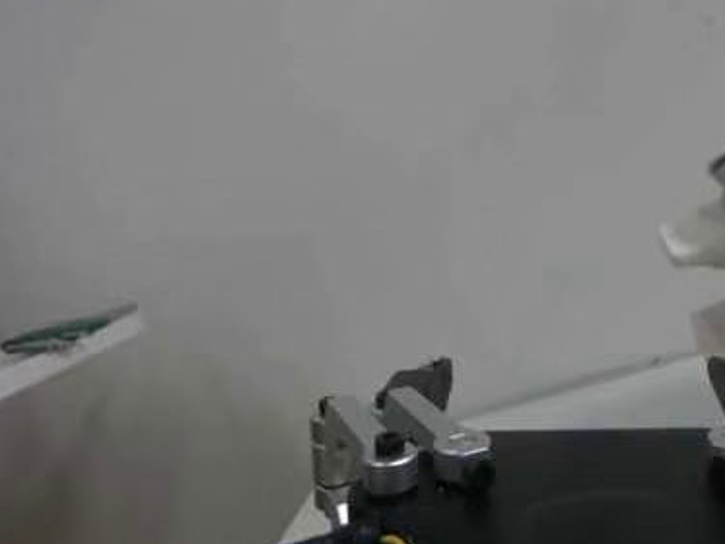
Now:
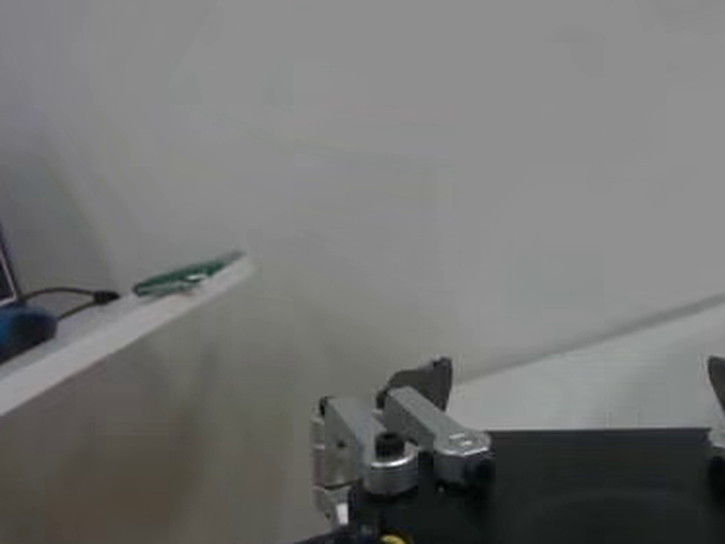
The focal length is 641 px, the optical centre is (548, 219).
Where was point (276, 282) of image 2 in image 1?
[173, 338]
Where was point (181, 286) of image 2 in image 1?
[55, 344]
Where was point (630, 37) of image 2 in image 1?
[544, 114]
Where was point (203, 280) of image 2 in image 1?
[81, 338]
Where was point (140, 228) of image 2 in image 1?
[29, 275]
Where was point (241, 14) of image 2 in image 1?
[157, 65]
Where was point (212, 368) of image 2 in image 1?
[96, 426]
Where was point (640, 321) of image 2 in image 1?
[545, 390]
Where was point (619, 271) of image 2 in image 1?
[525, 339]
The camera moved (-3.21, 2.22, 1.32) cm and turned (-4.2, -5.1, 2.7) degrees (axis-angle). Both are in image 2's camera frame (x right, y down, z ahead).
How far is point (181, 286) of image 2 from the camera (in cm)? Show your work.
In image 1: (55, 344)
Lens distortion: too large to triangulate
Depth ≈ 47.7 cm
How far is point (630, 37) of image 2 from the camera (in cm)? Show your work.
In image 1: (544, 114)
Lens distortion: small
Corrected for the turn = (544, 114) rotated by (4.2, 5.1, -2.7) degrees = (595, 64)
Shift in x = 595 - 630 = -35 px
Pixels from centre = 595 - 548 = 47 px
Depth = (focal length * move right - pixels from centre * move ahead) / shift = (641 * (-3.21) - 47 * 1.32) / (-35) = (-2057.61 - 62.04) / (-35) = -2119.65 / (-35) = 60.6 cm
